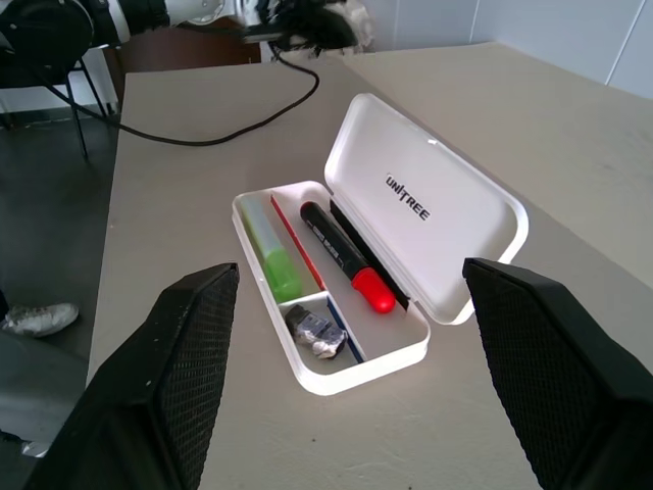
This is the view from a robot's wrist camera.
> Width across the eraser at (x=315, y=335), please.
2.2 cm.
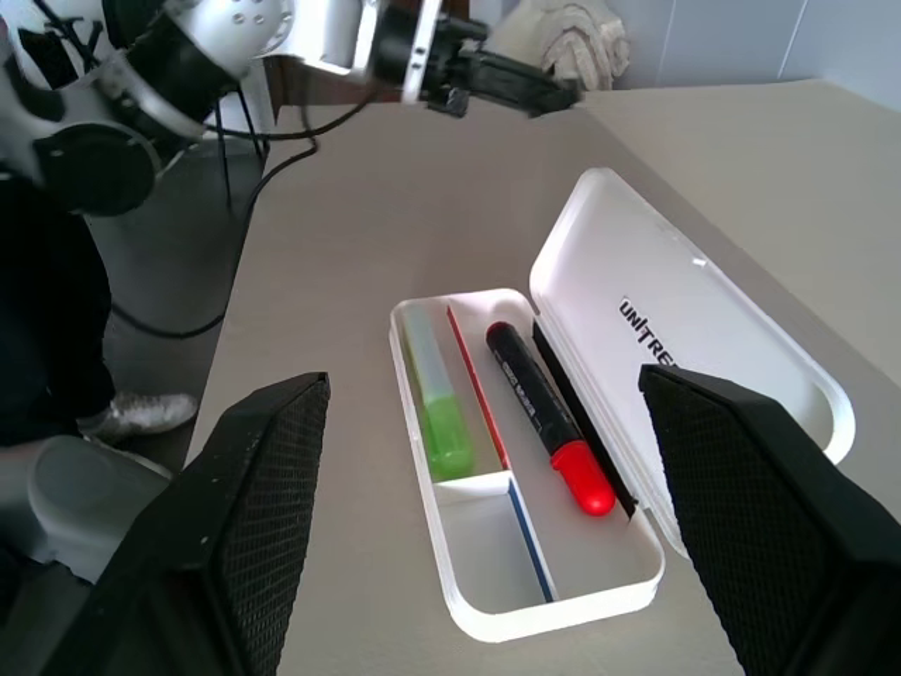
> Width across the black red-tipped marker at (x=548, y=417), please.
1.7 cm.
